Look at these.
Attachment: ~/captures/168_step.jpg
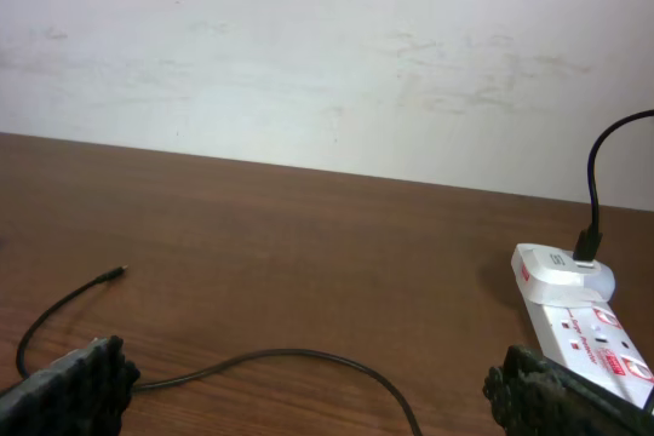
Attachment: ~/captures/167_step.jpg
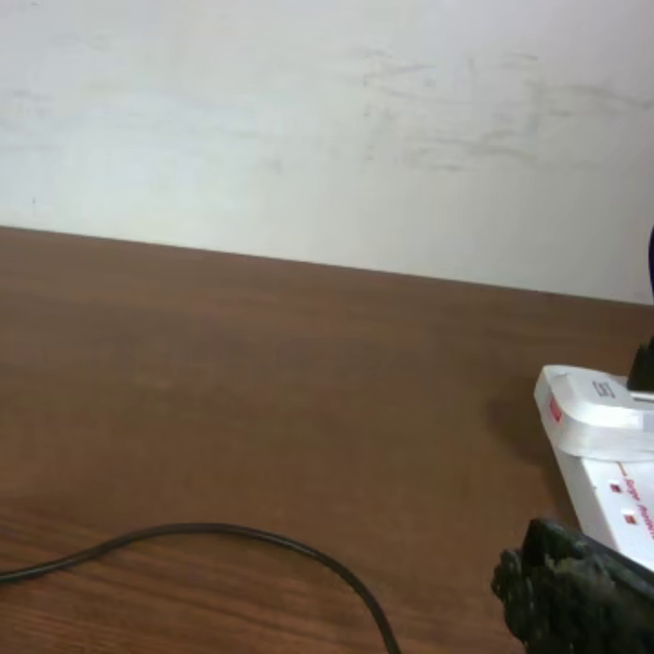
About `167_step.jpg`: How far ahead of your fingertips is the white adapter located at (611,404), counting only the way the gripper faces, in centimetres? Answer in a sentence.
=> Ignoring sideways offset, the white adapter located at (611,404) is ahead of the fingertips along the gripper's pointing direction by 20.9cm.
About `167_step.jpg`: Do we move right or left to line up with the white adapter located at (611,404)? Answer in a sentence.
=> In the photo, the white adapter located at (611,404) is found to the right of the gripper.
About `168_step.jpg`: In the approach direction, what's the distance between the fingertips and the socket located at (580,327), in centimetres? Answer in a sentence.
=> The remaining forward travel before the fingers are even with the socket located at (580,327) is 17.6cm.
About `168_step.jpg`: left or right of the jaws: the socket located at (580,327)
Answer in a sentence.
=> With respect to the fingers, the socket located at (580,327) is located on the right.
